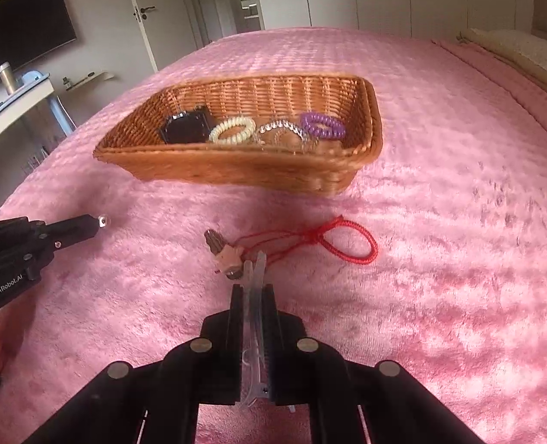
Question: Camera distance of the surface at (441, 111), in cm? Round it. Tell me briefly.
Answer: The surface at (441, 111) sits 34 cm from the camera.

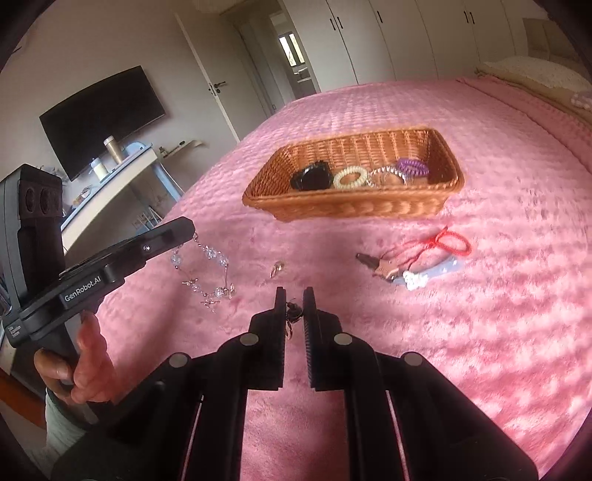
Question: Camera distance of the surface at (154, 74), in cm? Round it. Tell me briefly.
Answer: The surface at (154, 74) sits 129 cm from the camera.

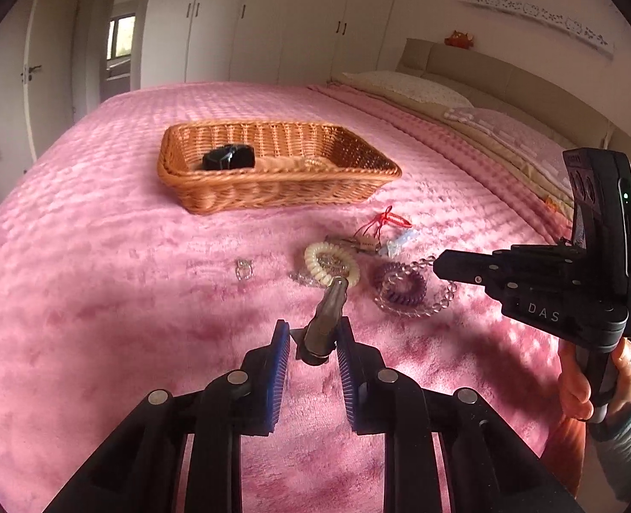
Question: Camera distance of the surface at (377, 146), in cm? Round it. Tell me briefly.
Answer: The surface at (377, 146) sits 59 cm from the camera.

